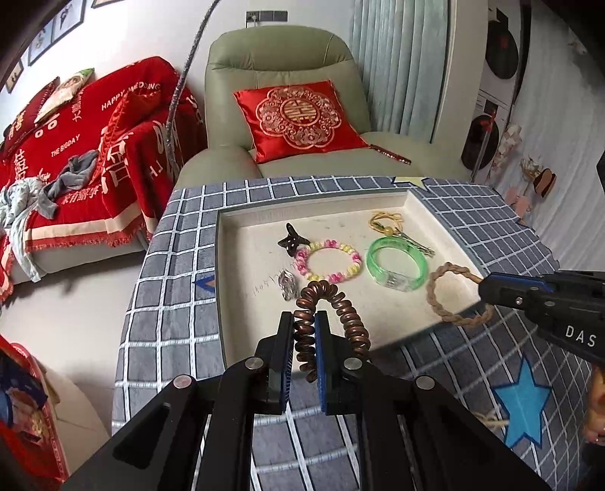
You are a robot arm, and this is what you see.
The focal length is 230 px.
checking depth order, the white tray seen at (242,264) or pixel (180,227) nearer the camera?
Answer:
white tray seen at (242,264)
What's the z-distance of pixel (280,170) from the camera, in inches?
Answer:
26.1
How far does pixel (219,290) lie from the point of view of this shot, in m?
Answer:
0.204
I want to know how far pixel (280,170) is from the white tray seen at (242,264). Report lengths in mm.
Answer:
488
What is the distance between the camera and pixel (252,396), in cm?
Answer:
6.6
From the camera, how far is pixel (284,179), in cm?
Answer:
39.9
